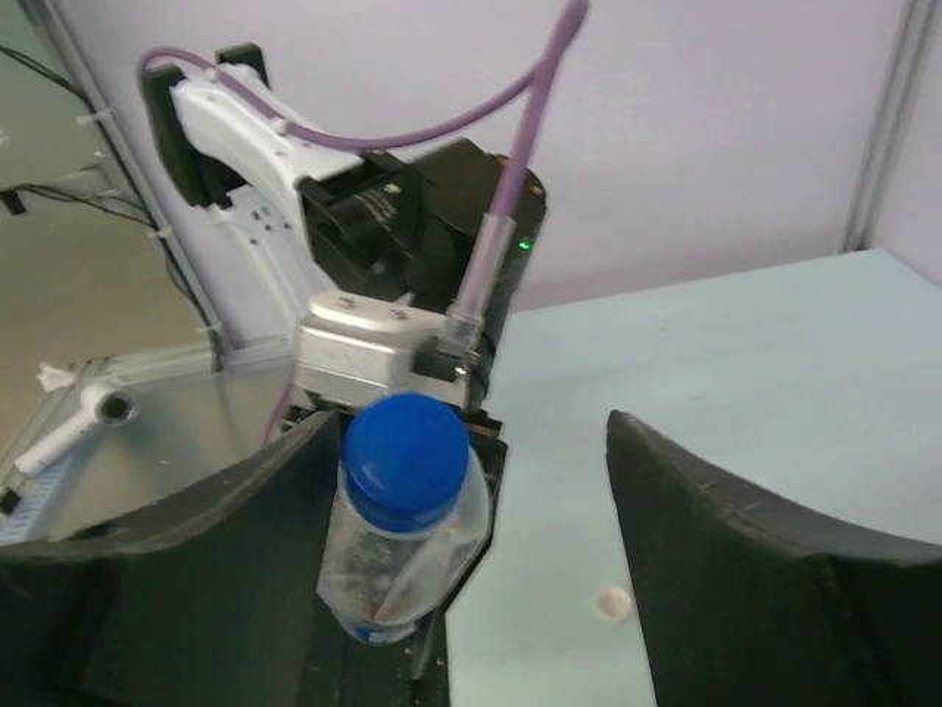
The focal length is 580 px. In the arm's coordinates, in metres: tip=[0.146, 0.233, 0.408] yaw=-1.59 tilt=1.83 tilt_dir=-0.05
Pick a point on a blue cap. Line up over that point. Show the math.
Blue cap: pixel (406, 442)
Spot straight below the gripper: (472, 422)
Offset right in the image ≈ -0.015 m
Offset up in the image ≈ -0.011 m
Image right, in the arm's axes = (cos(yaw), sin(yaw)) = (cos(-1.59), sin(-1.59)) = (-0.019, -1.000)
Image up, in the arm's axes = (-sin(yaw), cos(yaw)) = (1.000, -0.019)
Move = offset right * image right + offset up * image up = -0.015 * (-0.019, -1.000) + (-0.011) * (1.000, -0.019) = (-0.011, 0.015) m
New position = tip + move = (0.146, 0.233) + (-0.011, 0.015) = (0.135, 0.248) m
Length of the move = sqrt((-0.011)^2 + 0.015^2) = 0.019 m
Lined up already (within 0.02 m)? 0.019 < 0.02, so yes
